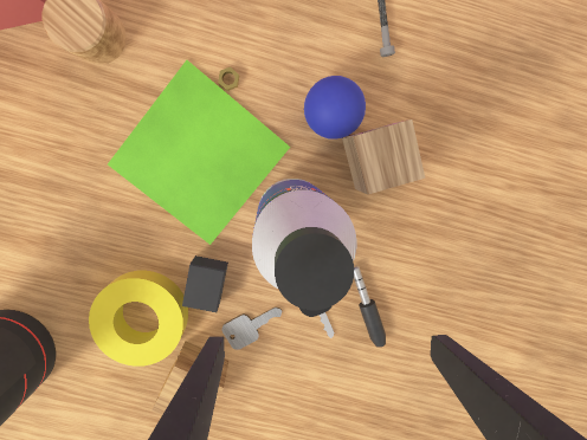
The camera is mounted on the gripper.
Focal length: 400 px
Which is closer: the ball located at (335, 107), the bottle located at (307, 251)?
The bottle
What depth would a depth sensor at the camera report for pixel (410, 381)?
322 millimeters
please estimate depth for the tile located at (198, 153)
280 millimeters
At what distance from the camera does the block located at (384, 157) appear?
253 millimeters
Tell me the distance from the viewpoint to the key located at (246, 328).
303 millimeters
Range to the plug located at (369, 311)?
297 millimeters
